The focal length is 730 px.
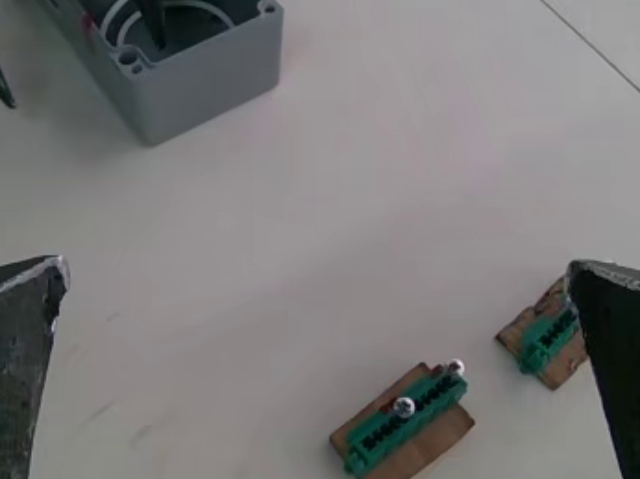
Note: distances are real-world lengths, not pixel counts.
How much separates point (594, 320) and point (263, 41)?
0.773 feet

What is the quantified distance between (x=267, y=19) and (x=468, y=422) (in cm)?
17.6

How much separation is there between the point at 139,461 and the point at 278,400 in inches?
2.08

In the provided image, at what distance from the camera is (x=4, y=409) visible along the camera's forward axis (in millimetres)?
79

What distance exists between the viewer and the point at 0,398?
0.08 metres

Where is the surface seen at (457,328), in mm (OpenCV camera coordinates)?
(52, 34, 280)

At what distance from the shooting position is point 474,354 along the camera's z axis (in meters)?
0.28

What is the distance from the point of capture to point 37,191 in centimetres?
30.4

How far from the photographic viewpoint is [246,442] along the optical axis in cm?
25.2

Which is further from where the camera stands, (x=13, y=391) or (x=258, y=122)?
(x=258, y=122)

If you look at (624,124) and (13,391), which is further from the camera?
(624,124)

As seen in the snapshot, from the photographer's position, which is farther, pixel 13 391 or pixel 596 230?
pixel 596 230

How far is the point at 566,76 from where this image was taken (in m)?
0.36

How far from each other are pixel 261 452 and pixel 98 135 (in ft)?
0.53

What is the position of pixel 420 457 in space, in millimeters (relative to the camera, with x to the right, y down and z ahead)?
(33, 73, 244)

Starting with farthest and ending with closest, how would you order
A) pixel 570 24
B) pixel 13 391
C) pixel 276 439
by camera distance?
1. pixel 570 24
2. pixel 276 439
3. pixel 13 391

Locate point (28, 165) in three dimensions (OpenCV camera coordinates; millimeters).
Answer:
(-129, -33, 311)

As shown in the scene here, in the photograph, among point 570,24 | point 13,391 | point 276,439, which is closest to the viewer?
point 13,391

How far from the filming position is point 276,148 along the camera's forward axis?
1.061 feet

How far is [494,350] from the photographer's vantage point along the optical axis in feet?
0.91

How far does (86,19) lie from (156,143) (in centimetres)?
5.9

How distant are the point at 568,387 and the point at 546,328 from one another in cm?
2.7

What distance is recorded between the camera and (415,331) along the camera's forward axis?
278 mm
